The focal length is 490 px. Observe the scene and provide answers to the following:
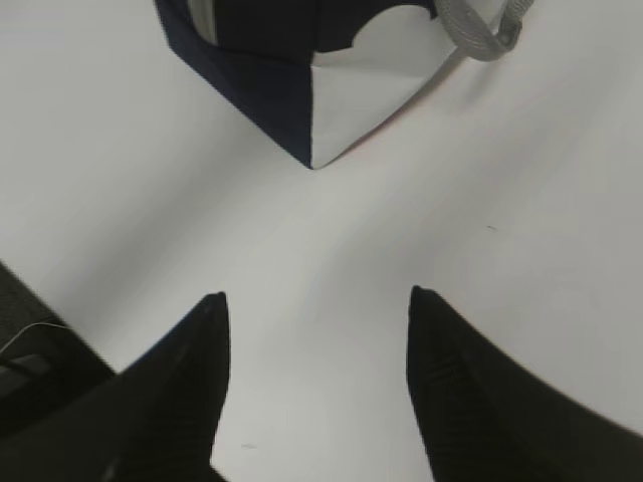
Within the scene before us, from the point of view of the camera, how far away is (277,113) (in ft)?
0.945

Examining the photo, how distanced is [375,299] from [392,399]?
0.206ft

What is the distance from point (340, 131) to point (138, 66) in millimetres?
163

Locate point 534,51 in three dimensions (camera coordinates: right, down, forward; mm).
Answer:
(161, -130, 379)

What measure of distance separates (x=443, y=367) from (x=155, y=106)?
0.316m

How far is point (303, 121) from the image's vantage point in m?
0.287

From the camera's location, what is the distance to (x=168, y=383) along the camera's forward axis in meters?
0.080

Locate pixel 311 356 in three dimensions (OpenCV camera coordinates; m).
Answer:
(-0.008, 0.086, 0.318)

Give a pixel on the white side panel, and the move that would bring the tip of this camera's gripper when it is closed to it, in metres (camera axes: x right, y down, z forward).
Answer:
(368, 95), offset (0.027, -0.099, 0.164)

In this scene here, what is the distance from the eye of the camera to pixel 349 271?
0.332 m

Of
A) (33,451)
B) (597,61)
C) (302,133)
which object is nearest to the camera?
(33,451)

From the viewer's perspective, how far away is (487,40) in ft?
0.753

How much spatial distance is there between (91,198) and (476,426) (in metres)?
0.319

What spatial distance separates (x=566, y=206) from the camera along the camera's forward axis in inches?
13.78

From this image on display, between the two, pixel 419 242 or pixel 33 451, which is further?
pixel 419 242

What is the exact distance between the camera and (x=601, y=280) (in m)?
0.338

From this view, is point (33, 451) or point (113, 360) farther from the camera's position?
point (113, 360)

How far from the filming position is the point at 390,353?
1.050ft
